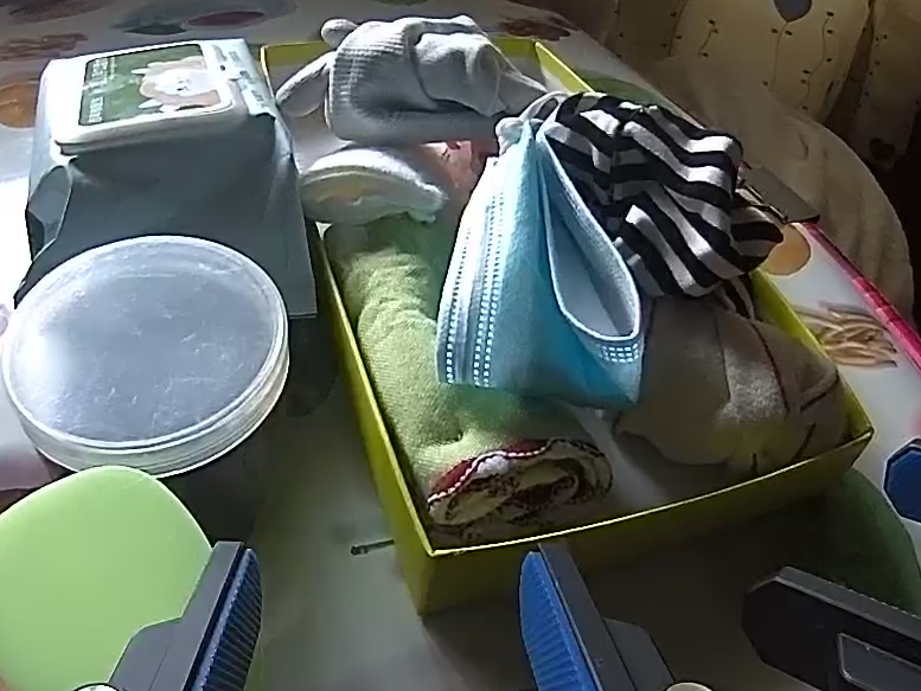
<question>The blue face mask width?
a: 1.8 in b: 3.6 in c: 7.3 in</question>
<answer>a: 1.8 in</answer>
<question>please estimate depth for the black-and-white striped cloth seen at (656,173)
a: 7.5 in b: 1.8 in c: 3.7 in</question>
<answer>a: 7.5 in</answer>
